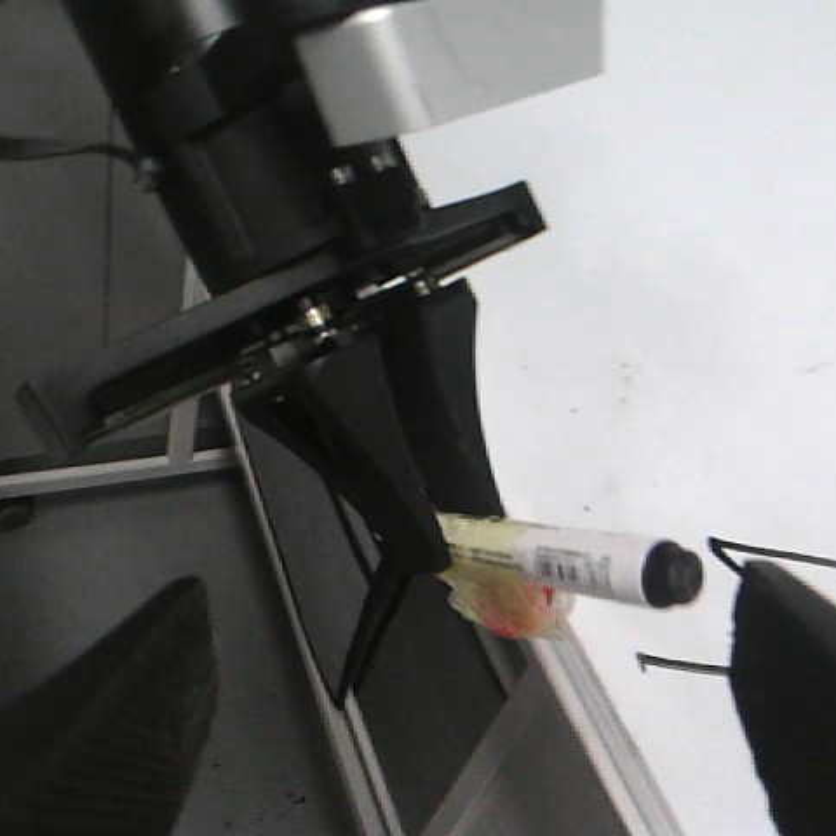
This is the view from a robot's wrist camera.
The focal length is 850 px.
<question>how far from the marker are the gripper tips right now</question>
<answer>The marker is 7.7 cm away.</answer>
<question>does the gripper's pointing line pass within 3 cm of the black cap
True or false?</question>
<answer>False</answer>
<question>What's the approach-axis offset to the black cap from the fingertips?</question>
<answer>Close to 5.9 cm.</answer>
